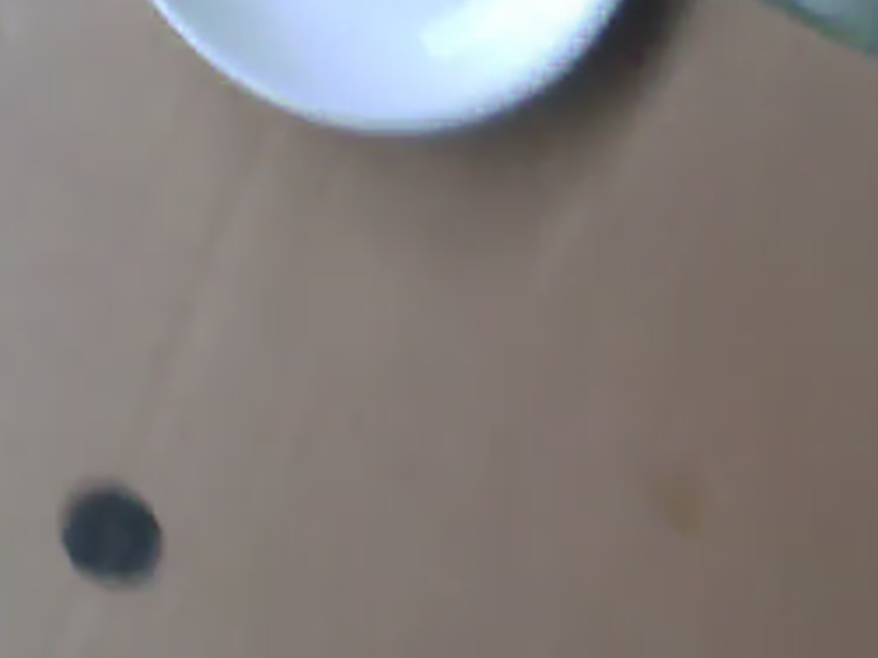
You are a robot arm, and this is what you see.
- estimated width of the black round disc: 0.020 m.
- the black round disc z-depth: 0.338 m.
